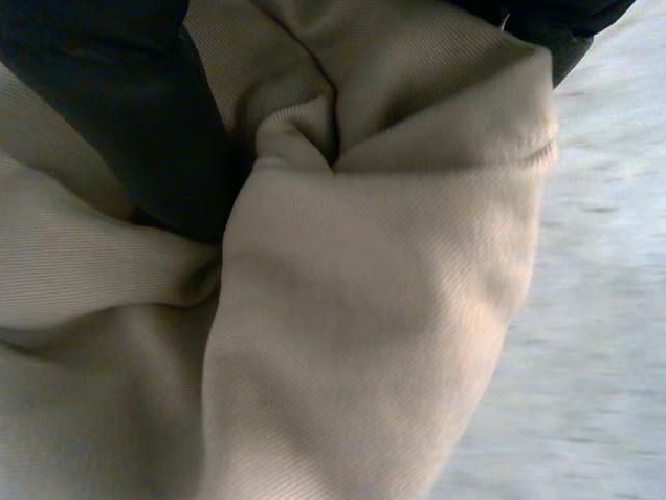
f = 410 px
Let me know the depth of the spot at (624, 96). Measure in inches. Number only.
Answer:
21.2
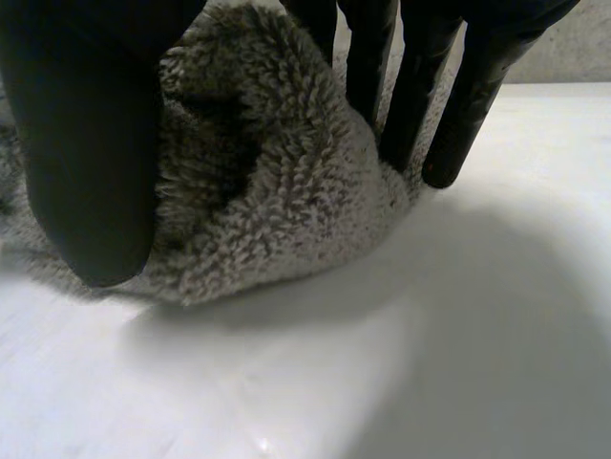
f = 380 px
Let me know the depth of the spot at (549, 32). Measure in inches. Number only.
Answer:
19.8
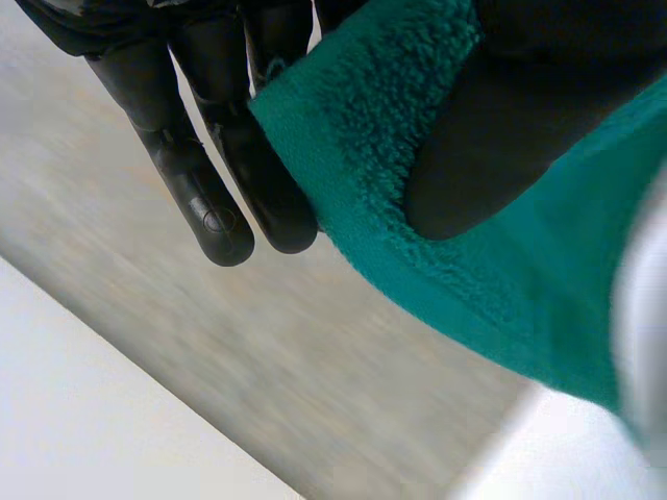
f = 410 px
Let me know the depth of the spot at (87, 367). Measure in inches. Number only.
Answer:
21.8
